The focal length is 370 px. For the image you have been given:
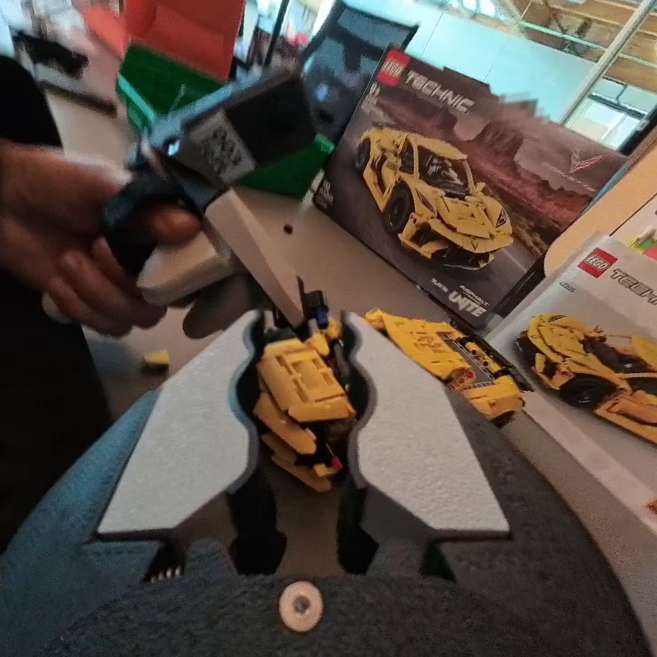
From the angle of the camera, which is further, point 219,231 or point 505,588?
point 219,231

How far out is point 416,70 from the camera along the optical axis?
58.5 cm

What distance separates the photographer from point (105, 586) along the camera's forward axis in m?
0.05

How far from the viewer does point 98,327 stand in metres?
0.20

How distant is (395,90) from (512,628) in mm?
695

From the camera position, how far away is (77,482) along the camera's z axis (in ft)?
0.22

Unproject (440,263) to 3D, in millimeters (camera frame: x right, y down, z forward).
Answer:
(172, -100, 593)

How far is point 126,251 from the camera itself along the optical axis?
172 mm

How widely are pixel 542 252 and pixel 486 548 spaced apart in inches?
21.42

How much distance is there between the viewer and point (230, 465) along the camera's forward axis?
0.07 m

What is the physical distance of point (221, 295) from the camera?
0.19 meters

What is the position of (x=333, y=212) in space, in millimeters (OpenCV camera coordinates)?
(5, -211, 690)

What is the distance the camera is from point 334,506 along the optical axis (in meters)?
0.22

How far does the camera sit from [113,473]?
0.07 meters

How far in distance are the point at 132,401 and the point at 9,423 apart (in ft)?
0.21

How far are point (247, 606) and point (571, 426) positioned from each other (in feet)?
1.52

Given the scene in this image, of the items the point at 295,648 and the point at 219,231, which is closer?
the point at 295,648

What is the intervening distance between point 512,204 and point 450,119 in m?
0.15

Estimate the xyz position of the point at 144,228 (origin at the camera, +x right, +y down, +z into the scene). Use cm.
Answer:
(-8.4, -4.5, 16.4)

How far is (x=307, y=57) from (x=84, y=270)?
5.072 feet
